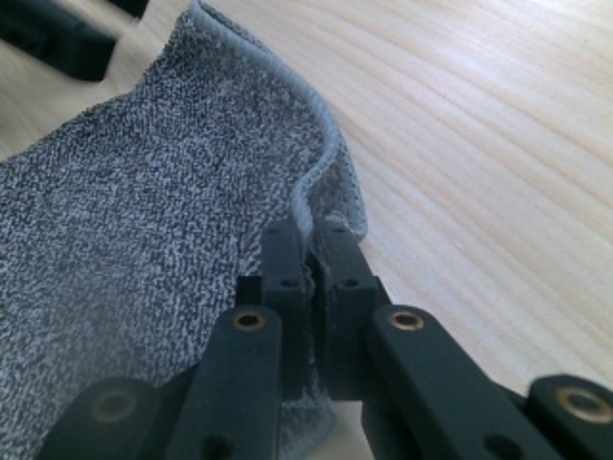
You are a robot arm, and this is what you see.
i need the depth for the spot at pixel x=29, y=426 8.9 cm
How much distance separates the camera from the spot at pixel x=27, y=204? 14.3 cm
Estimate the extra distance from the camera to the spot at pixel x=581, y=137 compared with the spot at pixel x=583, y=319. 3.3 cm
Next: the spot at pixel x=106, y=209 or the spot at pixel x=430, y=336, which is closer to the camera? The spot at pixel x=430, y=336
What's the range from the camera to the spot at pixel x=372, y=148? 15.6 cm
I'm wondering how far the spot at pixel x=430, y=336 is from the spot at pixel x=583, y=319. 7.7 cm
